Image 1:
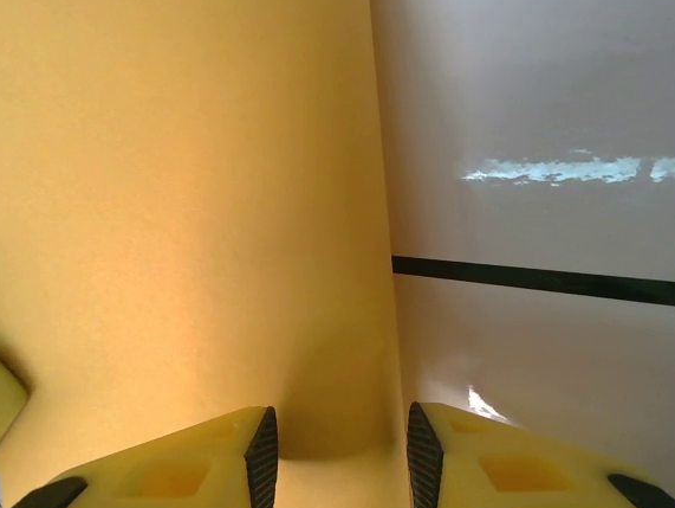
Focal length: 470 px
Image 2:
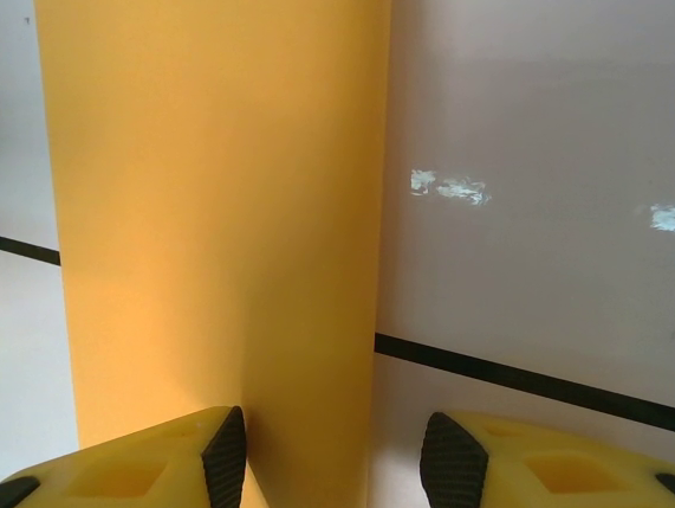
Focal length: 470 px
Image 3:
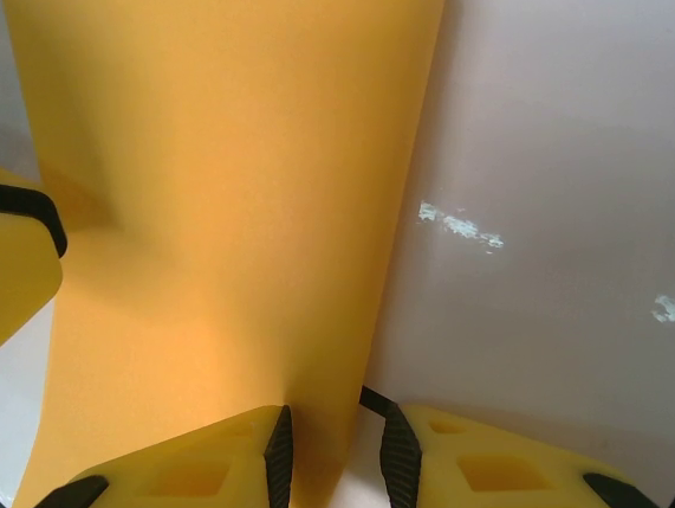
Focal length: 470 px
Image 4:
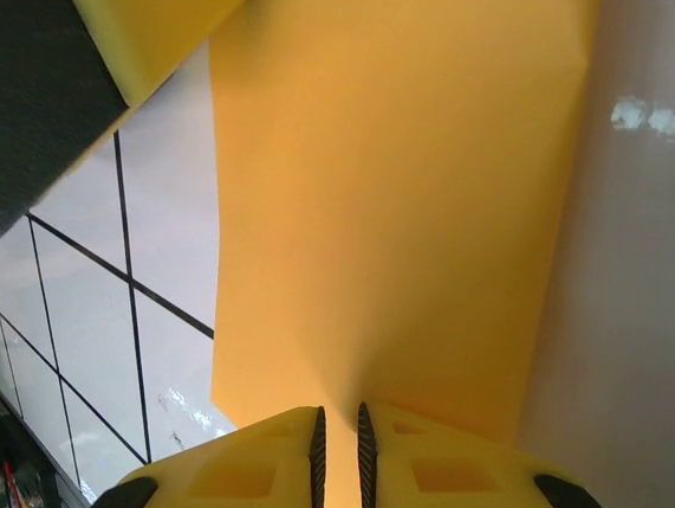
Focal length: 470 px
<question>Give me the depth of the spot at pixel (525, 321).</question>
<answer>8.3 cm</answer>
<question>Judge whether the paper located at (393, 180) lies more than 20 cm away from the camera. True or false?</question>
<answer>False</answer>
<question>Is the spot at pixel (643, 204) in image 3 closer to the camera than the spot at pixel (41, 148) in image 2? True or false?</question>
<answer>True</answer>
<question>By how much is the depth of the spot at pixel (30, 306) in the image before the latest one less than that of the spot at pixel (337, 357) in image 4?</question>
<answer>2.6 cm</answer>
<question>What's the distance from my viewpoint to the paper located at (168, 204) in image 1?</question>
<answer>11.7 cm</answer>
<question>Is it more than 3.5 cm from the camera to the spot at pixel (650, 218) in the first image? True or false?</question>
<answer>True</answer>
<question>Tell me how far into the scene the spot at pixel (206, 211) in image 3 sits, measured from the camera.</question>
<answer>10.2 cm</answer>
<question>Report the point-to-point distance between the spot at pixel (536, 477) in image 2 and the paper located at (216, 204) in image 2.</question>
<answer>6.9 cm</answer>
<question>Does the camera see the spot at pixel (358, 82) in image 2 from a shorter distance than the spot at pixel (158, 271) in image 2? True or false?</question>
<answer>True</answer>
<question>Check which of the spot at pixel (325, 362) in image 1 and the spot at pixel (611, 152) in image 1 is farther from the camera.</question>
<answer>The spot at pixel (325, 362) in image 1</answer>
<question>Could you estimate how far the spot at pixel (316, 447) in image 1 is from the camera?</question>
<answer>11.3 cm</answer>
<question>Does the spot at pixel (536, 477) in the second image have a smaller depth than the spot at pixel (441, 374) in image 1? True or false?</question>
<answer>True</answer>
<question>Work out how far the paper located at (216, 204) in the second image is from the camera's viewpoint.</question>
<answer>9.0 cm</answer>
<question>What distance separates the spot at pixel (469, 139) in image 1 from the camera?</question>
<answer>8.9 cm</answer>
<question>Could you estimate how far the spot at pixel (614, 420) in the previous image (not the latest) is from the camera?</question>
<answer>7.7 cm</answer>
